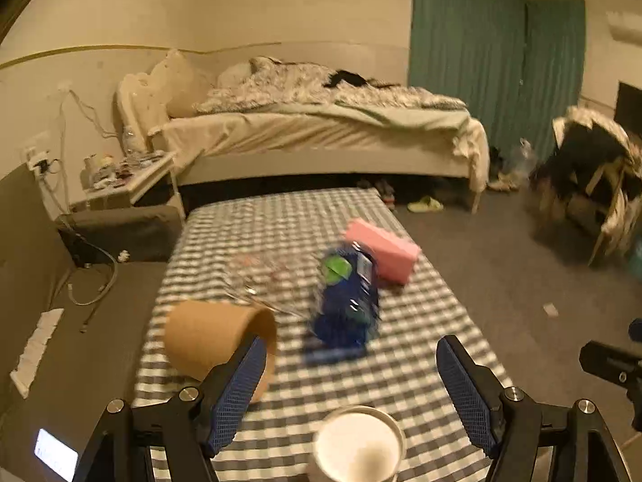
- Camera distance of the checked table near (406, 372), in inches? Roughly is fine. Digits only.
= 10
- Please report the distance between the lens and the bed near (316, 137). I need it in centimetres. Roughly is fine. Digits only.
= 130
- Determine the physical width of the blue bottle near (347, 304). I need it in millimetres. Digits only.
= 57
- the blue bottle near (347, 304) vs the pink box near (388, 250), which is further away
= pink box
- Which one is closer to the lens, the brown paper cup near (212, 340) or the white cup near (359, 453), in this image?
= white cup
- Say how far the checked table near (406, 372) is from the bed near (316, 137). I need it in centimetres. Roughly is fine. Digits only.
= 131
